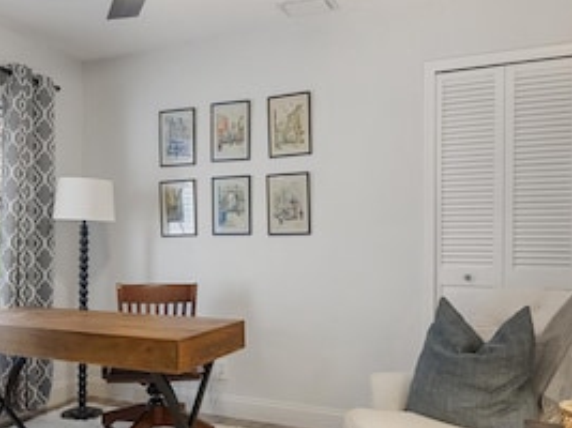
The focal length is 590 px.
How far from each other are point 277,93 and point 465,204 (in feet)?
4.15

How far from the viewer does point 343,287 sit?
3.38m

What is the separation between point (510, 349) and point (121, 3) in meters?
2.06

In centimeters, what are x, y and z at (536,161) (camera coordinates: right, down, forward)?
(122, -25, 304)

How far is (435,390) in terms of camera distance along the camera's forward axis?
231 cm

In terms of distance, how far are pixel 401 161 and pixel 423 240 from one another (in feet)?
1.47

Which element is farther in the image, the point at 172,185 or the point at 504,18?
the point at 172,185

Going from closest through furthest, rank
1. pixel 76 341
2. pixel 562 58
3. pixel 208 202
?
pixel 76 341
pixel 562 58
pixel 208 202

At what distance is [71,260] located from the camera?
3.95 metres

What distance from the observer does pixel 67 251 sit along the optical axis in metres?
3.92

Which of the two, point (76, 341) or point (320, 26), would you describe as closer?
point (76, 341)

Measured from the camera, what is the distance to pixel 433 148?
3.23 metres

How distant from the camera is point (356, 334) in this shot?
10.9 ft

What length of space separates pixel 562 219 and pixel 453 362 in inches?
43.2

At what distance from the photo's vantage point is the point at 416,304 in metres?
3.22

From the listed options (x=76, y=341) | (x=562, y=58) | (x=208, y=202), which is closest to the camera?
(x=76, y=341)

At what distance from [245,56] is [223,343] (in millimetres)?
1957

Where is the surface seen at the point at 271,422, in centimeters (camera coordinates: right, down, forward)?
(-10, 127, 349)

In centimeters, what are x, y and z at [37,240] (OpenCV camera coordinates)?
(-155, 17, 351)

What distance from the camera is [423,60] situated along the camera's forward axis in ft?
10.8

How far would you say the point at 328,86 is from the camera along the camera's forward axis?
3.46m

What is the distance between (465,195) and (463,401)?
1251 millimetres
